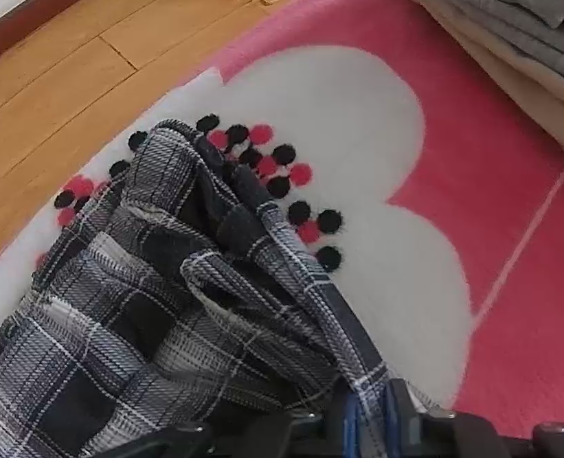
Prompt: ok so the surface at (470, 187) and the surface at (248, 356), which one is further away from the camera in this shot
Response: The surface at (470, 187)

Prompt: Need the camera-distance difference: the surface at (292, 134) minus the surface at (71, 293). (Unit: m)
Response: 0.053 meters

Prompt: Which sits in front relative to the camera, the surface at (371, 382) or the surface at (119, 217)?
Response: The surface at (371, 382)

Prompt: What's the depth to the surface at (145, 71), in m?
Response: 0.824 meters

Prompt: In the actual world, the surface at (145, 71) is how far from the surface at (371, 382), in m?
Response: 0.798 meters

